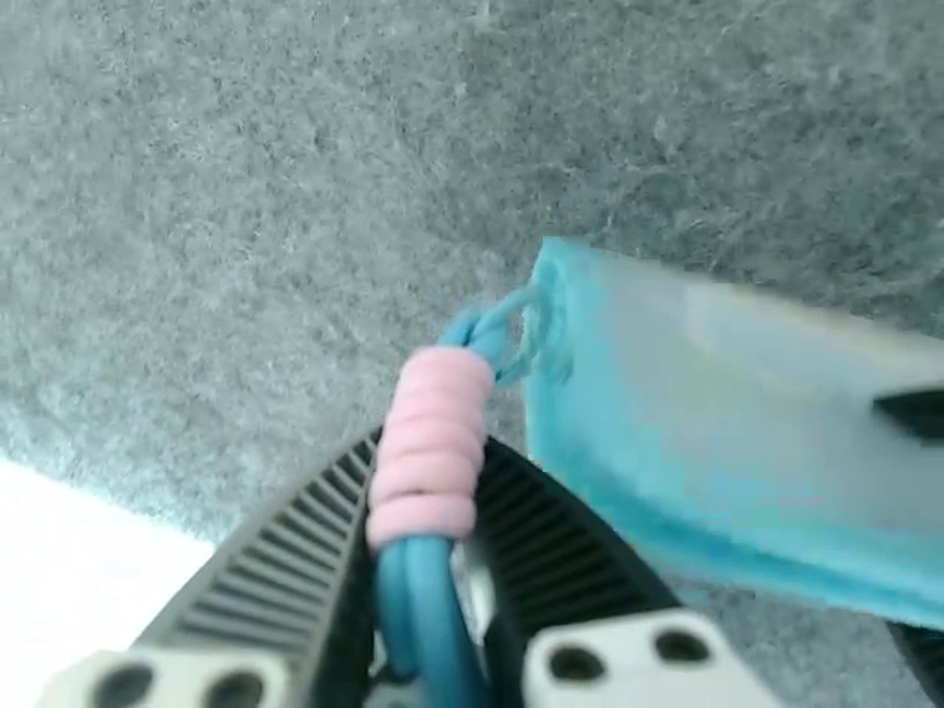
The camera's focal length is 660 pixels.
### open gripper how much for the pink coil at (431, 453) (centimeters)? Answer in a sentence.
Side to side, the width of the pink coil at (431, 453) is about 1.7cm.

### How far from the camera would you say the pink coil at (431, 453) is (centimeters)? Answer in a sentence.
The camera sees the pink coil at (431, 453) at a depth of 10.4cm.

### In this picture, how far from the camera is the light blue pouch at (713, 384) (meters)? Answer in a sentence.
The light blue pouch at (713, 384) appears at a camera distance of 0.200m.

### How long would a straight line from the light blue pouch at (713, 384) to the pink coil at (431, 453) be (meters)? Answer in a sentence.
A straight line from the light blue pouch at (713, 384) to the pink coil at (431, 453) would be 0.124m long.

